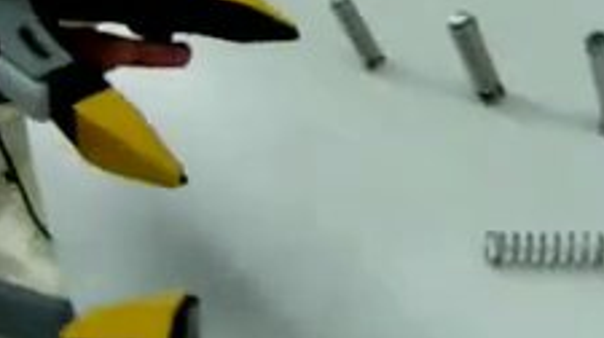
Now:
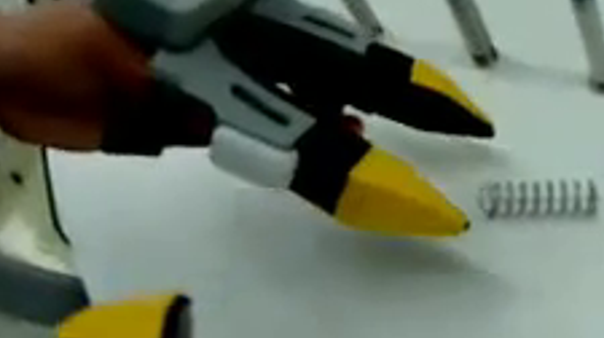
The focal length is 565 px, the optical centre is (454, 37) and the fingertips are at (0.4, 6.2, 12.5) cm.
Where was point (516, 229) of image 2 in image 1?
[521, 279]
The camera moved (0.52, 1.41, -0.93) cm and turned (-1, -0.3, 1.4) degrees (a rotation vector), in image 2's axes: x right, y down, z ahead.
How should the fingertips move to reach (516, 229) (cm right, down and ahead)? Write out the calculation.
In image 1: (521, 279)
Lens distortion: too large to triangulate
Depth by eye ≈ 23.5 cm
Right of the camera ≈ 2.7 cm
Down from the camera ≈ 8.4 cm
From the fingertips = (right, down, depth) - fingertips = (2.7, 8.4, 23.5) - (0.4, 6.2, 12.5) = (2.3, 2.2, 11.0) cm
Would the fingertips close on that exact spot? no
